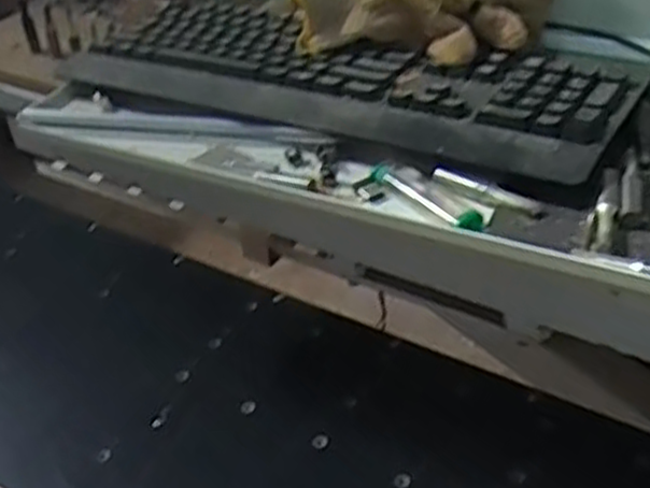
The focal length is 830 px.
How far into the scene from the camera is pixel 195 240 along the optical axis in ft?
7.288

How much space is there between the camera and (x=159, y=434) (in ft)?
2.152

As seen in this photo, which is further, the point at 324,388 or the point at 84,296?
the point at 84,296

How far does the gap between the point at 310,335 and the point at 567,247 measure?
0.324 metres

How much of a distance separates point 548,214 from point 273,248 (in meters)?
1.034

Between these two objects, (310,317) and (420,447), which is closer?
(420,447)

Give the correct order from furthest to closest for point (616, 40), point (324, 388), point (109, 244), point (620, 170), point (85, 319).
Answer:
point (109, 244), point (85, 319), point (324, 388), point (616, 40), point (620, 170)

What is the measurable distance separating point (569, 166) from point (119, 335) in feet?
1.461

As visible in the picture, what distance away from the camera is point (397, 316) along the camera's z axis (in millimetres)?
1904

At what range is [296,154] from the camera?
555 millimetres

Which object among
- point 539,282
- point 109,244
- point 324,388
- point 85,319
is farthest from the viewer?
point 539,282

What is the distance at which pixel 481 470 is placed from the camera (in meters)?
0.611

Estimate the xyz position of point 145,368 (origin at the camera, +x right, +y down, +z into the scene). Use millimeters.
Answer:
(-154, 107, 708)

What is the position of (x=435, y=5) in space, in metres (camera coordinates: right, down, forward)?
(0.080, -0.172, 0.593)

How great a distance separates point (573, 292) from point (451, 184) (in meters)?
0.526

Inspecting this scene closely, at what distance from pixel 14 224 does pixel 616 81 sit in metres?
0.621

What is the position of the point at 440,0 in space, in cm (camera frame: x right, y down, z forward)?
(8.3, -17.6, 59.2)

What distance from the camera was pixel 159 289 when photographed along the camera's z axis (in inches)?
31.29

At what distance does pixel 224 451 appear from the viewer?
638mm

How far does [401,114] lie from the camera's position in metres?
0.541

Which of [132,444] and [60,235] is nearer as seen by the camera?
[132,444]

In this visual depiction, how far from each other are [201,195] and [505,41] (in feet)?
3.198

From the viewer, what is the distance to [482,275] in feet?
3.399
